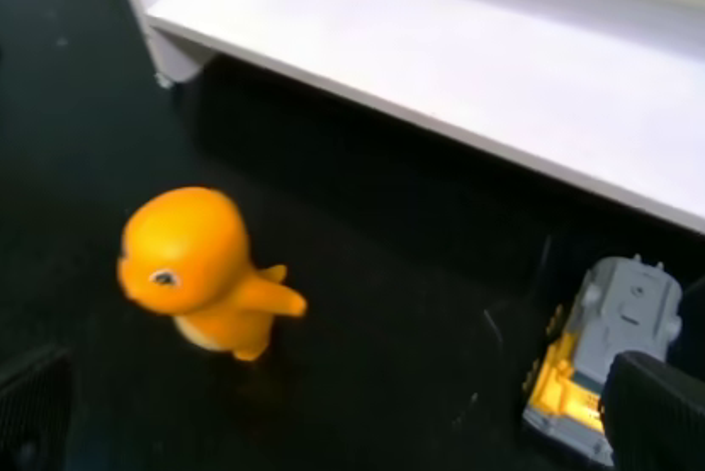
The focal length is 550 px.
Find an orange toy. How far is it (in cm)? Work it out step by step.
Pixel: (192, 279)
Edges: (167, 313), (247, 237)
Size in pixels = sqrt((247 - 167)**2 + (313 - 237)**2) = 110 px
Real size ~ 5.7 cm
Depth = focal length * real size / size in pixels = 550 * 5.7 / 110 = 28.5 cm
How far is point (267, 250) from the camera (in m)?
0.424
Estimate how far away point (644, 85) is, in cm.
36.2
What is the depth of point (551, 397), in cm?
30.0
